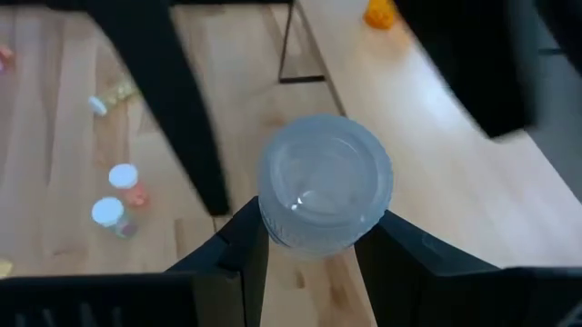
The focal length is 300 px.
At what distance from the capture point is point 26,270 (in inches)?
11.58

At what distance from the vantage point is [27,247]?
0.997 ft

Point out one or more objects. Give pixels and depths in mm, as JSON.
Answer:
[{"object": "white-capped bottle", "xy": [325, 193], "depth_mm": 63}]

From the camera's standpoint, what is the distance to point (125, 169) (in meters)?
0.301

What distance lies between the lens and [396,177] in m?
0.250

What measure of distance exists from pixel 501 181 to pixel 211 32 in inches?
18.89

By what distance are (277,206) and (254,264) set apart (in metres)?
0.020

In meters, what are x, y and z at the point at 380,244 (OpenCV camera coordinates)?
(0.024, 0.022, 0.079)

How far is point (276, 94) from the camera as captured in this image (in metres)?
0.468

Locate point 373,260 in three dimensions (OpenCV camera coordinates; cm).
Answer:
(2.4, 2.8, 8.5)

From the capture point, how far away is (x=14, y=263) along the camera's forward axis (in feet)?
0.968

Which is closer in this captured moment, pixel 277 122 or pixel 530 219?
pixel 530 219

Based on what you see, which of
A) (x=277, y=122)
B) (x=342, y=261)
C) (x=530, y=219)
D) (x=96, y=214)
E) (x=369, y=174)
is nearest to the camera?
(x=369, y=174)

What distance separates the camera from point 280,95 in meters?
0.467

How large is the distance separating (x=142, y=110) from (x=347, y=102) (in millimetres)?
291

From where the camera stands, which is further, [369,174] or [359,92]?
[359,92]

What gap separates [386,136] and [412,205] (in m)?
0.068

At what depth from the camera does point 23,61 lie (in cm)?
41.9
